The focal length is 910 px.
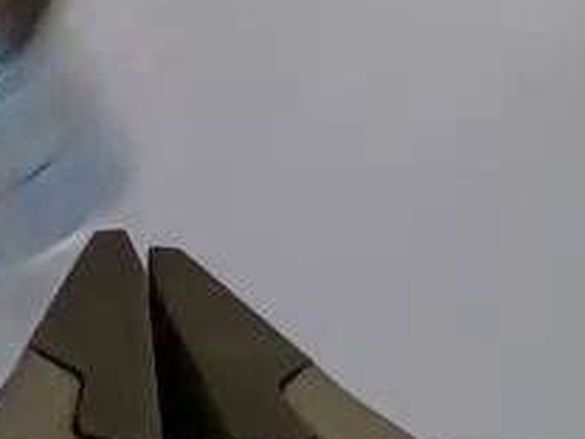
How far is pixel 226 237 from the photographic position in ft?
1.218

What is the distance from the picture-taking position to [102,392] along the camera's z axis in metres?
0.068

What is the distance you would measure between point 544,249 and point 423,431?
0.307ft

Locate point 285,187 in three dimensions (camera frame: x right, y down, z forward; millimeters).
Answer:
(-5, -14, 388)

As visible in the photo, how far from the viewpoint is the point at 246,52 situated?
0.423 meters

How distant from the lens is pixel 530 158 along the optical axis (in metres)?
0.410

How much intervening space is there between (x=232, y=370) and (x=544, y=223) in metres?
0.334

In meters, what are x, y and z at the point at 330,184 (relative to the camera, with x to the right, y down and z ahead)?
(0.013, -0.015, 0.391)

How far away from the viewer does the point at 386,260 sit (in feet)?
1.232

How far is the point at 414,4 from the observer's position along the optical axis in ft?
1.475

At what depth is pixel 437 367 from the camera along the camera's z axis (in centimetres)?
35.5

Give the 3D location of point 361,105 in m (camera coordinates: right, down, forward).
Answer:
(0.028, -0.051, 0.415)

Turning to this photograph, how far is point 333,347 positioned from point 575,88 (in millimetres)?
169

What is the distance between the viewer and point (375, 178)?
396mm

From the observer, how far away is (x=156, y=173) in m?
0.383
